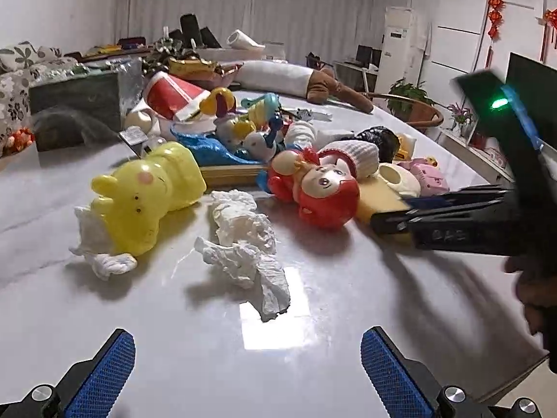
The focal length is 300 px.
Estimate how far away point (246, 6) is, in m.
3.502
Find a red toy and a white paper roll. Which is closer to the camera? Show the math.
Red toy: at (326, 194), depth ≈ 20.8 cm
White paper roll: at (240, 41), depth ≈ 70.6 cm
Compare the depths: 20.8 < 70.6
Closer to the camera: red toy
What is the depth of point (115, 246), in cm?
17.2
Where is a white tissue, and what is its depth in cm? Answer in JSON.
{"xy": [246, 249], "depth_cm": 17.2}
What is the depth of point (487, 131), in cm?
11.1
